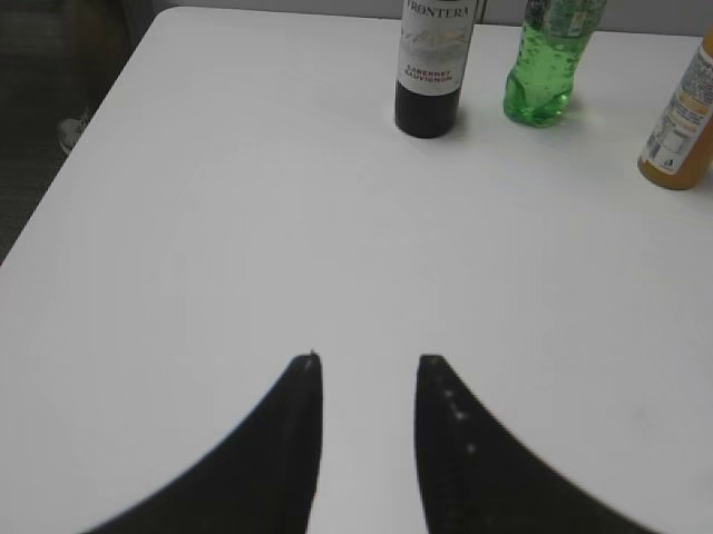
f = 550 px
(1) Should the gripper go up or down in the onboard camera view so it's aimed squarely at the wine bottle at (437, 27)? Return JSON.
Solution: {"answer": "up"}
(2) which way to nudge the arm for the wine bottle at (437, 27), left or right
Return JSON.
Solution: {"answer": "right"}
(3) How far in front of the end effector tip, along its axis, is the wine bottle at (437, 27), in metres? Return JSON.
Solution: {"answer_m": 0.377}
